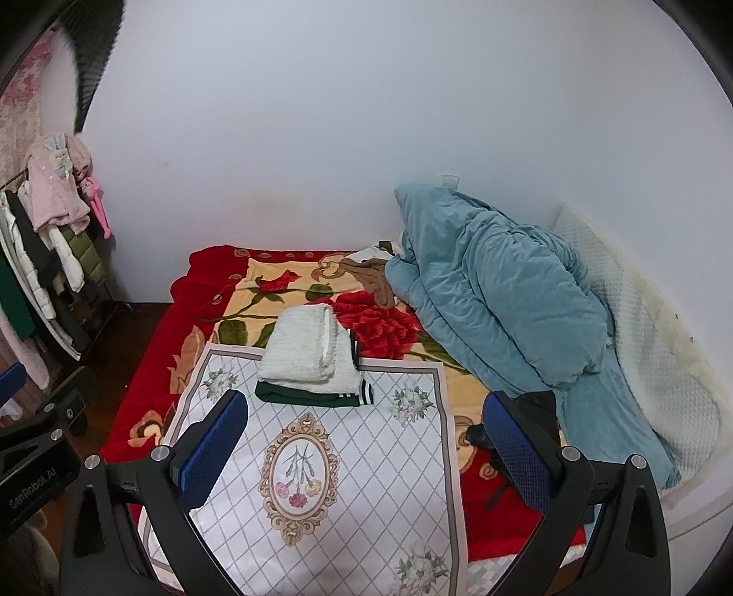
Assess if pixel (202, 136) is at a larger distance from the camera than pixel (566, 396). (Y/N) Y
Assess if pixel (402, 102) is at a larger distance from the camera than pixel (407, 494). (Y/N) Y
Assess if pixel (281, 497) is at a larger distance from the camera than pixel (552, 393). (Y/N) N
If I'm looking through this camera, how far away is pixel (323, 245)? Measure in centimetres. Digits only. 139.1
